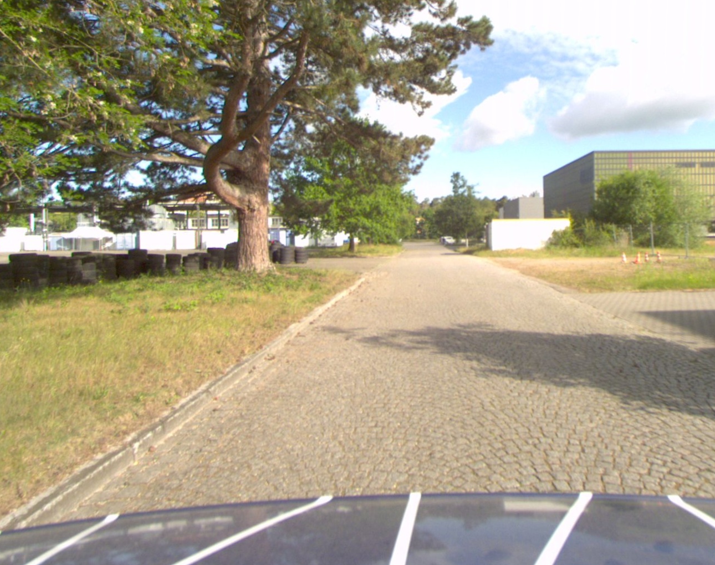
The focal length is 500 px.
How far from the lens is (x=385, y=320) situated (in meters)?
10.1

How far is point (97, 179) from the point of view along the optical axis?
14.3m

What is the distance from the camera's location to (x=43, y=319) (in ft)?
29.6

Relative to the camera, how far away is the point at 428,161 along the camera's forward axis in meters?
20.0

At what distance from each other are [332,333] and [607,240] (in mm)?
33323

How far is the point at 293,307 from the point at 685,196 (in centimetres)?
3633

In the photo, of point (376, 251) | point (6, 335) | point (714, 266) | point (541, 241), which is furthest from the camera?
point (376, 251)

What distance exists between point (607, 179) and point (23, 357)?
4584cm

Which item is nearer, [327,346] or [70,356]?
[70,356]

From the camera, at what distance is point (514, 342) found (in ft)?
25.1

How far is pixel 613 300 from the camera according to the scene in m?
12.0

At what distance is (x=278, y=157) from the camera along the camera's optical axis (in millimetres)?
21844

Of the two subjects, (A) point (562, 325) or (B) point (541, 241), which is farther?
(B) point (541, 241)

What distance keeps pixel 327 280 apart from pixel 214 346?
30.3 ft

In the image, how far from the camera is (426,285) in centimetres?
1662

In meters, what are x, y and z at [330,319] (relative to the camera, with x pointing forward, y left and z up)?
(10.79, 0.47, -0.73)

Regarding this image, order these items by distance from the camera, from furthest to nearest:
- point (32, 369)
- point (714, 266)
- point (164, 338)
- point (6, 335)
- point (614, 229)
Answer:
point (614, 229)
point (714, 266)
point (6, 335)
point (164, 338)
point (32, 369)

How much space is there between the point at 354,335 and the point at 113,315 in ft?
14.0

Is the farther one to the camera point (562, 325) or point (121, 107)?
point (562, 325)

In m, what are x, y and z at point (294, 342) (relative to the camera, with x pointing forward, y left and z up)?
(8.59, 0.95, -0.96)

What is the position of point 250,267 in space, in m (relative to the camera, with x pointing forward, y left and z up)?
(15.87, 3.10, 0.51)

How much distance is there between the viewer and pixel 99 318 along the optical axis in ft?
30.1

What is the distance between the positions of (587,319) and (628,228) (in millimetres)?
34478
